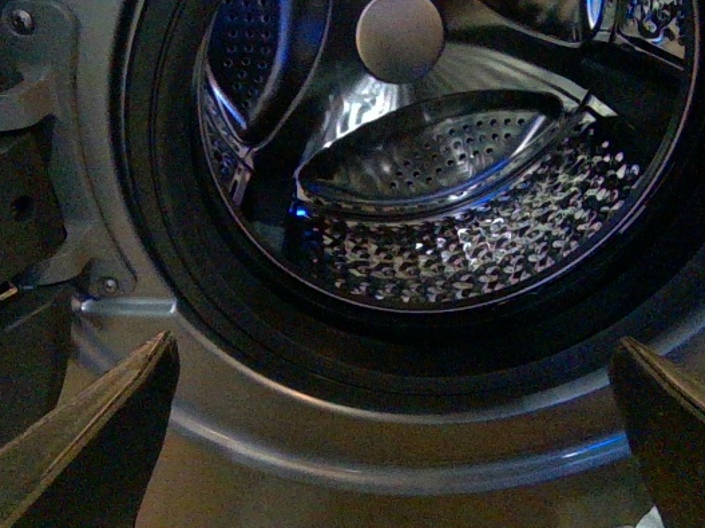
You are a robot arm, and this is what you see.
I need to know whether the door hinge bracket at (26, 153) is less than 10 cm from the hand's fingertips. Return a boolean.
false

